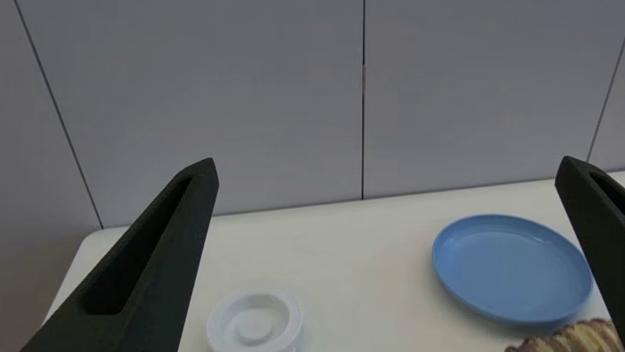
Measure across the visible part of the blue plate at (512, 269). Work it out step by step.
Physical size ≈ 19.6 cm
Opposite edges: (433, 244), (588, 295)
Apparent size = sqrt((588 - 433)^2 + (295 - 244)^2) = 163 px
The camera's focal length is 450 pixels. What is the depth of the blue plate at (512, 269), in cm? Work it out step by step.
Depth = focal length * physical size / apparent size = 450 * 19.6 / 163 = 54.1 cm
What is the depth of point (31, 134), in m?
0.58
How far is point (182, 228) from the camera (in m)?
0.09
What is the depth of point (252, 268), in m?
0.61
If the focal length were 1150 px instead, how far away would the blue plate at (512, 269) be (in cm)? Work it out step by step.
Depth = focal length * physical size / apparent size = 1150 * 19.6 / 163 = 138.3 cm
